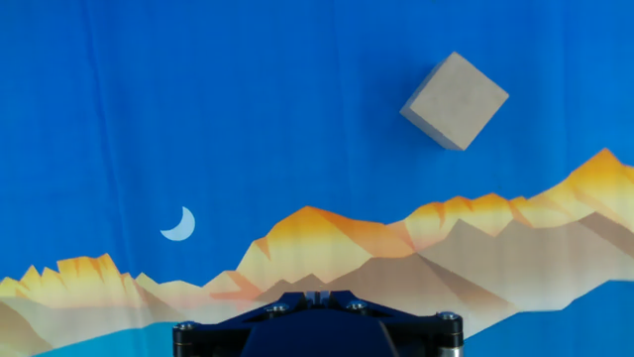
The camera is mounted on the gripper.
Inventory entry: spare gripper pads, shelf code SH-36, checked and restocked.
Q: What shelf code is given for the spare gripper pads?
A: SH-36
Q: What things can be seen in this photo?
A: A block lies on a cloth printed with mountains and a moon, with part of a black gripper at the bottom edge.
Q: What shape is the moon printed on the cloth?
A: A thin crescent
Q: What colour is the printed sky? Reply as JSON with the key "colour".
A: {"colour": "blue"}
Q: When you look at this picture and think about how far things are from the camera, which would you say is nearer, the block near (455, 101) or pixel (25, 224)?
A: block near (455, 101)
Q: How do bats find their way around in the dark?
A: Many bats make high-pitched calls and listen for the echoes that bounce back.
